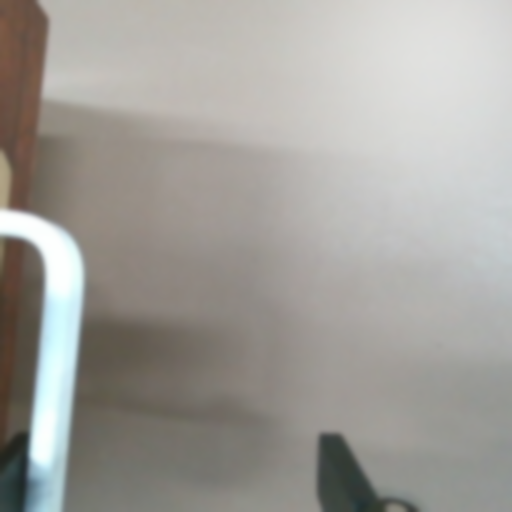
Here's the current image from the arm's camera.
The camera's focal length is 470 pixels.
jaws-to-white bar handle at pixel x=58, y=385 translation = 33 mm left, 36 mm up, 31 mm back
